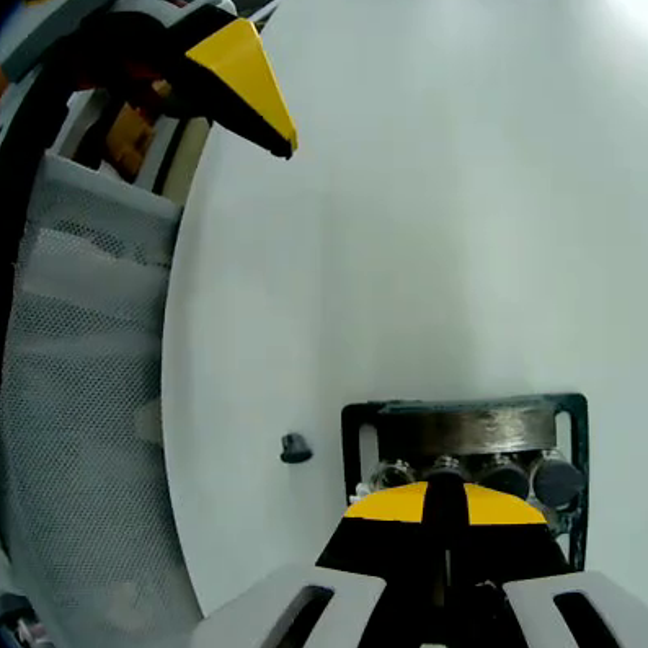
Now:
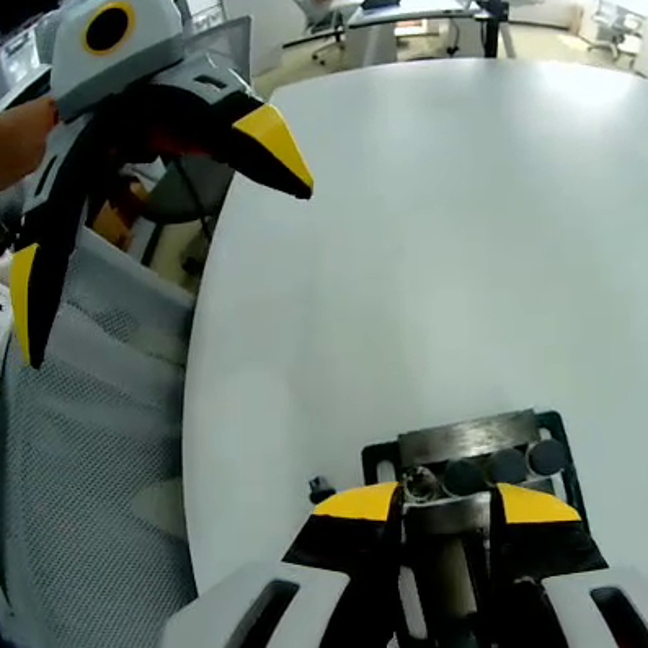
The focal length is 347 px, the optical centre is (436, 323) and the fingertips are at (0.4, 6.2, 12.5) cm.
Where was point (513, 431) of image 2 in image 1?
[525, 430]
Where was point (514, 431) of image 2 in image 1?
[527, 431]
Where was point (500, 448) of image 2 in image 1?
[504, 449]
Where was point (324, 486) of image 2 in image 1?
[299, 446]
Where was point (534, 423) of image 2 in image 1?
[553, 414]
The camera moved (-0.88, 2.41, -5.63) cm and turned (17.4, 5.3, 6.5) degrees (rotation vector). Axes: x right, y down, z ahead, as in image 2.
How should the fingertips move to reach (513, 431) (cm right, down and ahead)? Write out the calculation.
In image 1: (525, 430)
Lens distortion: small
Without the rotation = (525, 430) rotated by (-17.4, -5.3, -6.5) degrees = (522, 546)
Shift in y = 546 - 431 = 115 px
Pixels from centre = 546 - 323 = 223 px
Depth = (focal length * move down - pixels from centre * move ahead) / shift = (347 * 2.41 - 223 * (-5.63)) / 115 = (836.27 - (-1255.49)) / 115 = 2091.76 / 115 = 18.2 cm
Right of the camera ≈ 4.2 cm
Down from the camera ≈ 6.0 cm
From the fingertips = (right, down, depth) - fingertips = (4.2, 6.0, 18.2) - (0.4, 6.2, 12.5) = (3.8, -0.2, 5.7) cm
If I closed now, would that point be between the fingertips? no
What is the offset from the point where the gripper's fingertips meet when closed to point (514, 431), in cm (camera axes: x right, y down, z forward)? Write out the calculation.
In image 1: (527, 431)
Lens distortion: small
Without the rotation = (527, 431) rotated by (-17.4, -5.3, -6.5) degrees = (524, 547)
Shift in y = 547 - 431 = 116 px
Pixels from centre = 547 - 323 = 224 px
Depth = (focal length * move down - pixels from centre * move ahead) / shift = (347 * 2.41 - 224 * (-5.63)) / 116 = (836.27 - (-1261.12)) / 116 = 2097.39 / 116 = 18.1 cm
Right of the camera ≈ 4.3 cm
Down from the camera ≈ 6.0 cm
From the fingertips = (right, down, depth) - fingertips = (4.3, 6.0, 18.1) - (0.4, 6.2, 12.5) = (3.9, -0.2, 5.6) cm
If I closed now, would that point be between the fingertips? no
